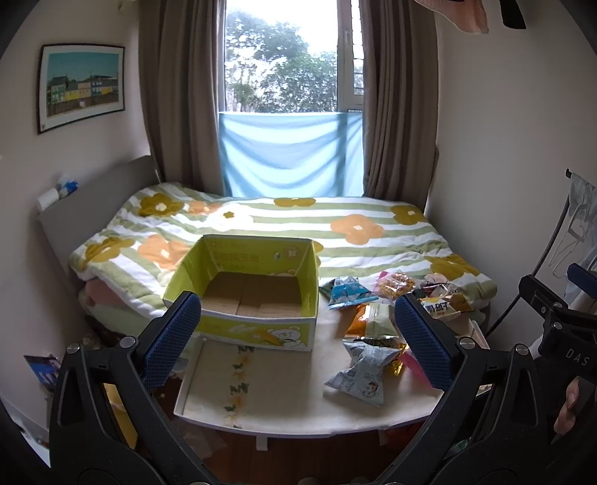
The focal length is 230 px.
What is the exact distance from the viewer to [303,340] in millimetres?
432

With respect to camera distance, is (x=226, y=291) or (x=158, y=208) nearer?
(x=226, y=291)

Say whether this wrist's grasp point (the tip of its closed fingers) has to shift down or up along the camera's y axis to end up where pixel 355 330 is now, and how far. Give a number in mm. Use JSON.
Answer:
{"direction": "down", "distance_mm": 172}

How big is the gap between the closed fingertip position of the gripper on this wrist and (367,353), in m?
0.329

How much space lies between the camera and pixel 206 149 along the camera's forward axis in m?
1.458

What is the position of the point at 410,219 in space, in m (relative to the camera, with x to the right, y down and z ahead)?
(0.713, -0.064, 1.337)

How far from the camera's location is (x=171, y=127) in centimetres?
136.7

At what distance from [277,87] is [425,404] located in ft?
6.310

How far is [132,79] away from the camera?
1145 millimetres

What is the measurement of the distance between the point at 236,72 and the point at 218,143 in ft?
2.048

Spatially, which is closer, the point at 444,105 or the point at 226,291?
the point at 226,291

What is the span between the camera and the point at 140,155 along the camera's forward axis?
55.89 inches

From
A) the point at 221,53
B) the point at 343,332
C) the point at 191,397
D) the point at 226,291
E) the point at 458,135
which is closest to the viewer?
the point at 191,397

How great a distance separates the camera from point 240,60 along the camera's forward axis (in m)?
1.413

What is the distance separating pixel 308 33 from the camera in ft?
4.357

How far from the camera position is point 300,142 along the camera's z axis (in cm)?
158.5

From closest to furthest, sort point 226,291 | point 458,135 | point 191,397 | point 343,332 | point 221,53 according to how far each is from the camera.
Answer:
point 191,397
point 343,332
point 226,291
point 458,135
point 221,53

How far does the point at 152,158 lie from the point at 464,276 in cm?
209.2

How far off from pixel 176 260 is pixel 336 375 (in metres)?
0.907

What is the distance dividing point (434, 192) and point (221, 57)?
1916mm

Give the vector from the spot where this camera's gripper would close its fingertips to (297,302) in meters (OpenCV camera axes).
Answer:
(-0.003, 0.153, 0.446)

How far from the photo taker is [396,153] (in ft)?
4.891

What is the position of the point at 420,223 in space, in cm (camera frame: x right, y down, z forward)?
(75.2, -3.7, 127.8)

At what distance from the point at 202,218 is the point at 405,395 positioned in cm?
137.5

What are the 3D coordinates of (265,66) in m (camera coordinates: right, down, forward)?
(-0.259, -1.262, 1.444)

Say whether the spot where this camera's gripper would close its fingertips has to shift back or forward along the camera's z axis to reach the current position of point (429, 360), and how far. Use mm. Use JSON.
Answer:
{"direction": "back", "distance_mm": 57}

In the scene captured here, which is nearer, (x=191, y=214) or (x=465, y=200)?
(x=465, y=200)
